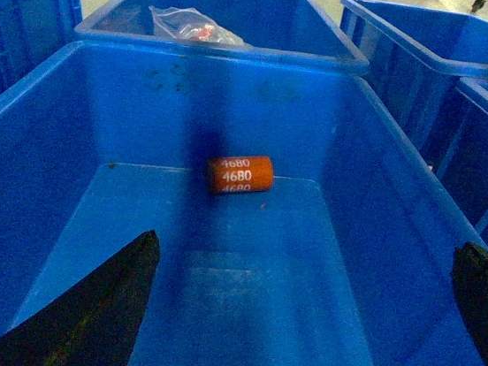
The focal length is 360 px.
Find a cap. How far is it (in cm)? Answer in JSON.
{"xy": [240, 176], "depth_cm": 43.6}
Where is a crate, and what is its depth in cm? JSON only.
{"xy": [24, 144], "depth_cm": 28.3}
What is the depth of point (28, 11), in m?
0.581
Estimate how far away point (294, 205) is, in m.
0.457
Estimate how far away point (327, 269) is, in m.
0.384
